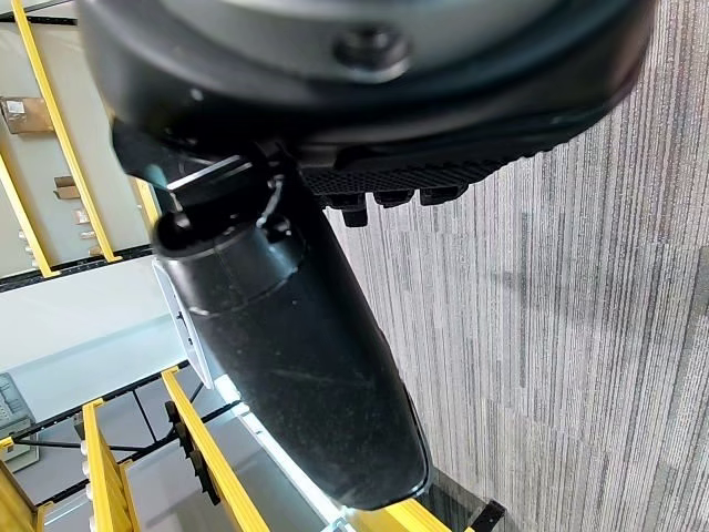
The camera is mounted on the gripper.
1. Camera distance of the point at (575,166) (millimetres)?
582 mm
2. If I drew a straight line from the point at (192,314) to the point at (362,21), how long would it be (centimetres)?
5.9 cm
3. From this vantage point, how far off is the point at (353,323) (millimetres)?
75 mm
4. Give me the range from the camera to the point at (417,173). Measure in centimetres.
8.6 cm
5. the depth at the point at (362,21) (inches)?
2.0 in
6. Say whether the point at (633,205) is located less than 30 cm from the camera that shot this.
no
